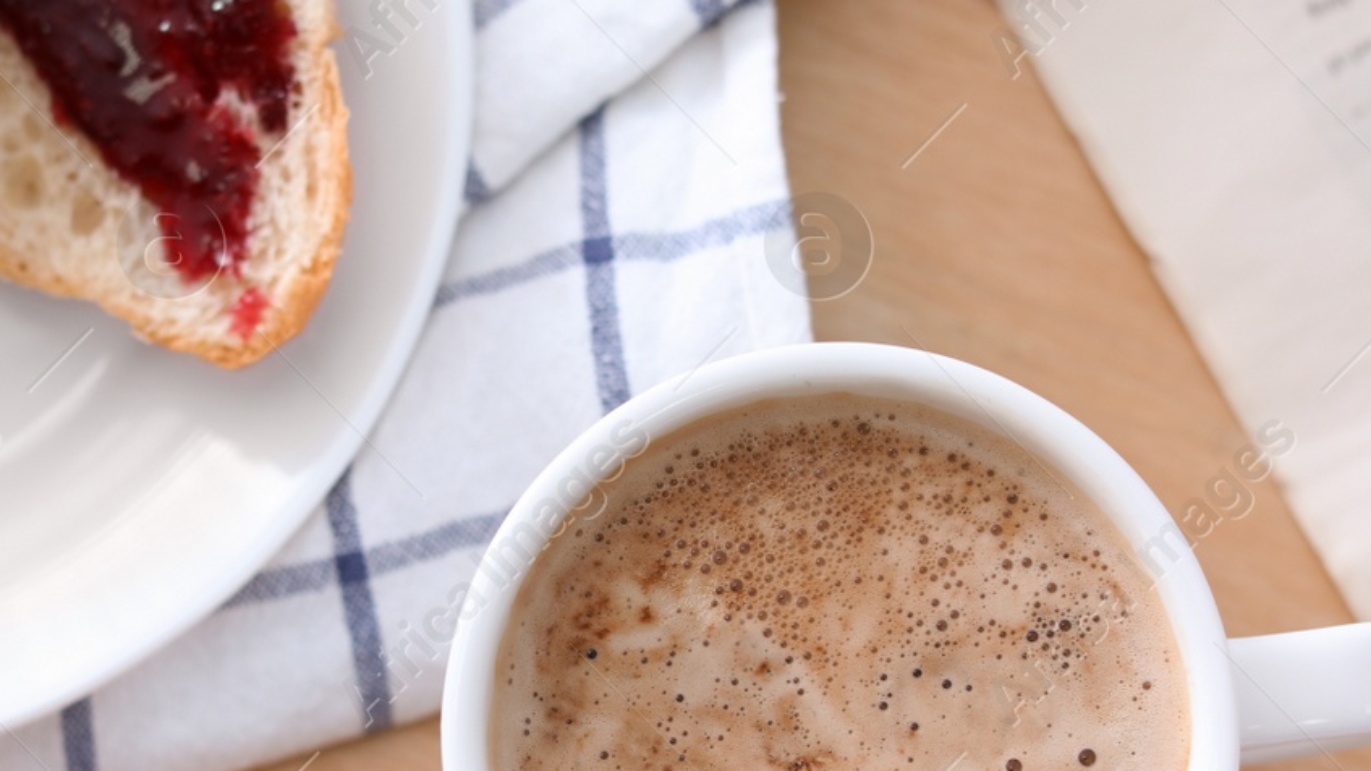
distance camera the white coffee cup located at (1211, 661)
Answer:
I'd say 269mm.
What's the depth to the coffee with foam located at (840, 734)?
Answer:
The camera is 284mm from the coffee with foam located at (840, 734).
